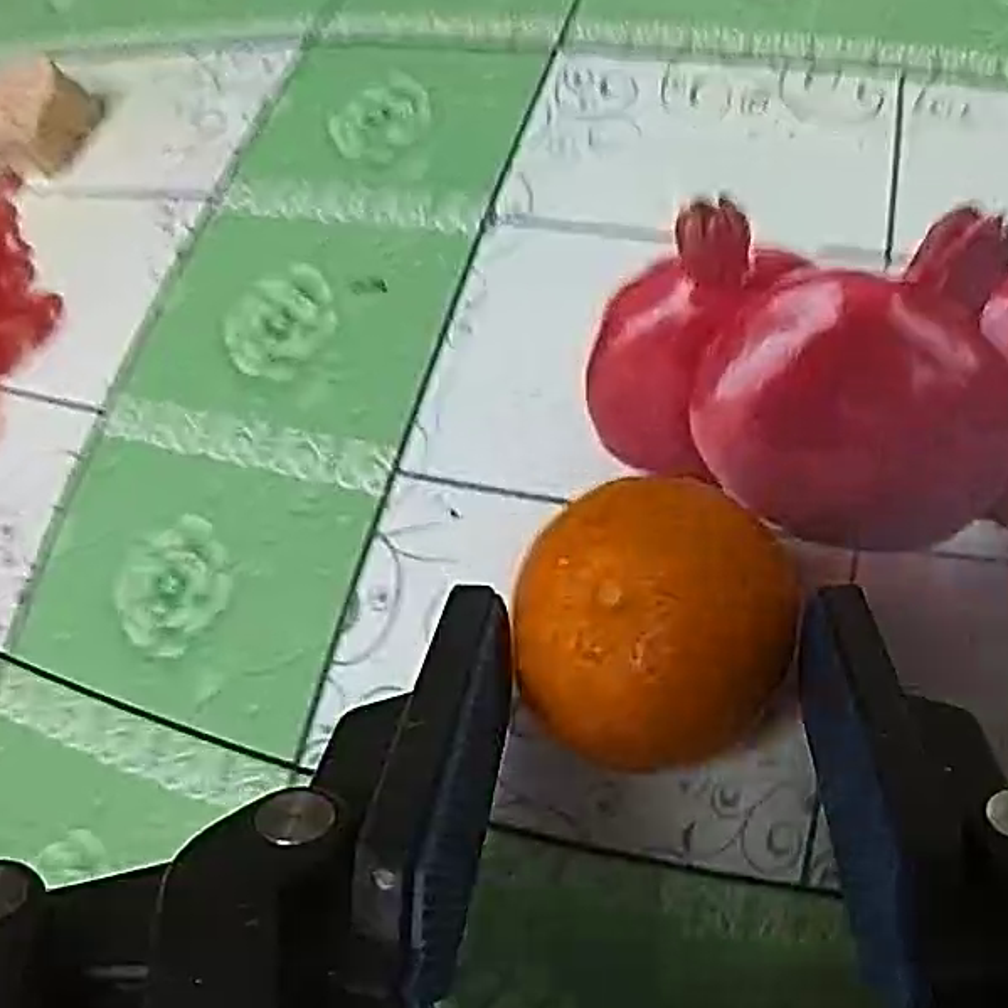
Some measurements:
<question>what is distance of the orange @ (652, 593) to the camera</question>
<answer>about 10.5 cm</answer>
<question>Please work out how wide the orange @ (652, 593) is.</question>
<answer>about 3.1 cm</answer>
